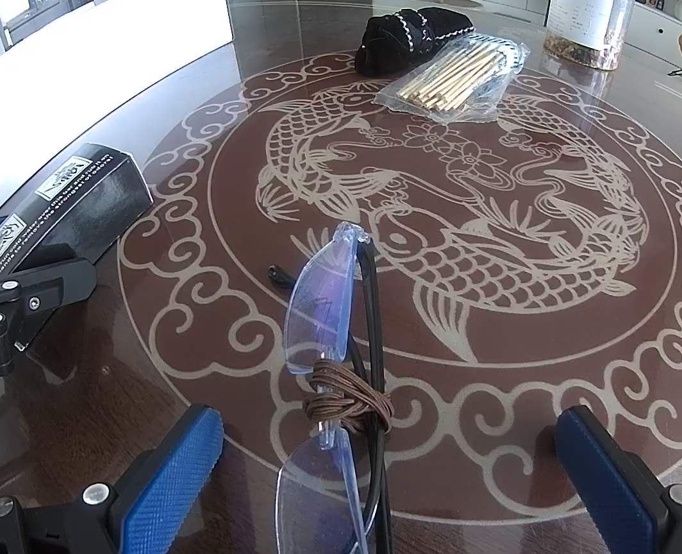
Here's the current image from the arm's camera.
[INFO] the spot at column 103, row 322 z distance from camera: 14.7 cm
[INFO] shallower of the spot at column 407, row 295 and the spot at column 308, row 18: the spot at column 407, row 295
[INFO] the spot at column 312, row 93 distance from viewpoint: 25.2 cm
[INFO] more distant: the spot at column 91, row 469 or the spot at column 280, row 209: the spot at column 280, row 209
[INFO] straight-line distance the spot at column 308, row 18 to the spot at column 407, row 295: 41.8 cm
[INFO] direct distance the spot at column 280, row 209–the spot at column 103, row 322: 9.4 cm
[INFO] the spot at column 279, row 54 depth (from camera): 31.8 cm
